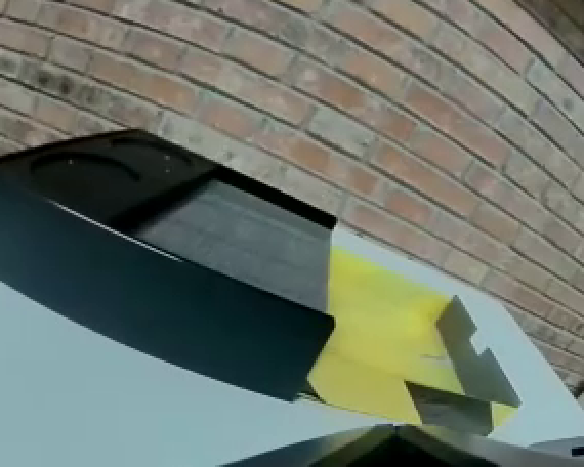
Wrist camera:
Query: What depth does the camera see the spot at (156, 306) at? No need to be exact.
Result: 7 inches
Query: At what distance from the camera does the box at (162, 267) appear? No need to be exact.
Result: 7 inches
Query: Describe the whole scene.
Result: A long black tray-like object and an open piece with a yellow inside rest on a white surface. Behind them is a brick wall, which looks curved and tilted in the view. Part of a dark gripper shows at the bottom edge.
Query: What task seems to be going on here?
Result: The gripper may be about to handle the black tray-like object or the yellow-lined piece, though the exact task isn't clear.
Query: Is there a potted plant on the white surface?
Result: No, there isn't one.
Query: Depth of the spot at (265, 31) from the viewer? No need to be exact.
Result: 19 inches
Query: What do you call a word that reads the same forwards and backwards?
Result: A palindrome.
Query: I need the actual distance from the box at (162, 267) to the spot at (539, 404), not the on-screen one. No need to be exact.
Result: 18 inches
